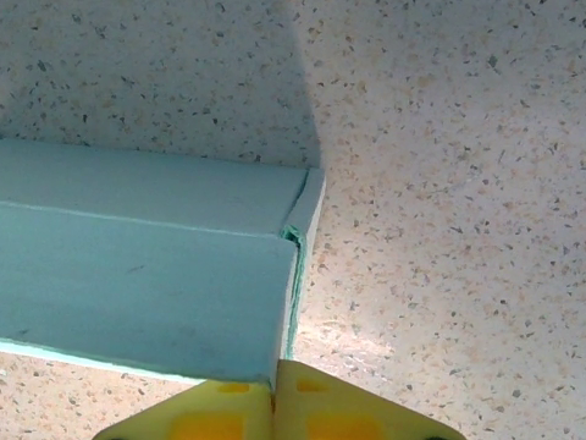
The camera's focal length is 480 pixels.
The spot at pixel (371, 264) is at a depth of 211 mm.
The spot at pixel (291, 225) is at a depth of 120 mm.
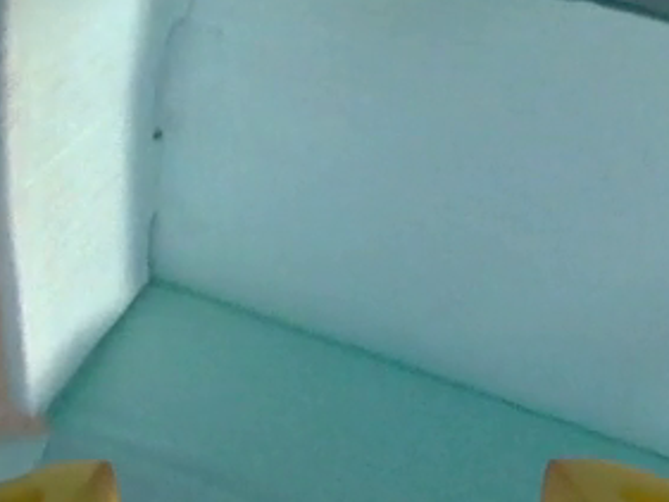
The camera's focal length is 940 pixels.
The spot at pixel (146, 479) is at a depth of 164 mm.
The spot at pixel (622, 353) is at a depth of 172 mm.
